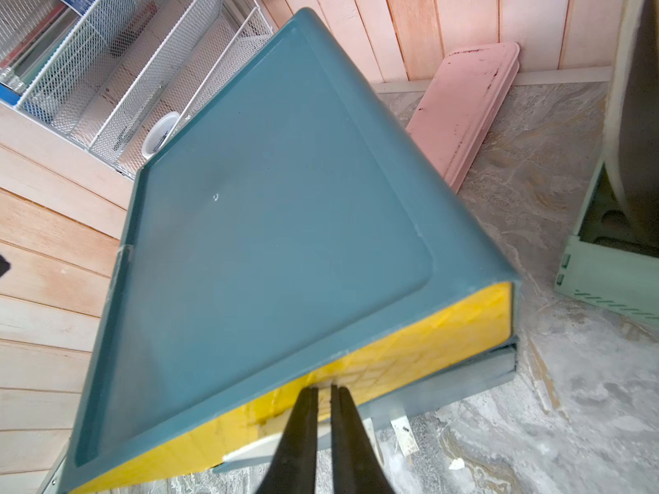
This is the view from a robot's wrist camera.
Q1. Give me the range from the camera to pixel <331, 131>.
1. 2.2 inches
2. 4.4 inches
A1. 2

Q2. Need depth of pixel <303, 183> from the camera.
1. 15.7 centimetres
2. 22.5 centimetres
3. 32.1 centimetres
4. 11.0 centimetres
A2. 4

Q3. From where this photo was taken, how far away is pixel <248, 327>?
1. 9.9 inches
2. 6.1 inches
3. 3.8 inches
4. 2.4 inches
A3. 3

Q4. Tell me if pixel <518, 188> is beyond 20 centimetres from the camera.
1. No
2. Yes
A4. 2

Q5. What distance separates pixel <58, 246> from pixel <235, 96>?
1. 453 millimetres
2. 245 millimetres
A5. 1

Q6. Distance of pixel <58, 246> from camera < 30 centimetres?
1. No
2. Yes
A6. 1

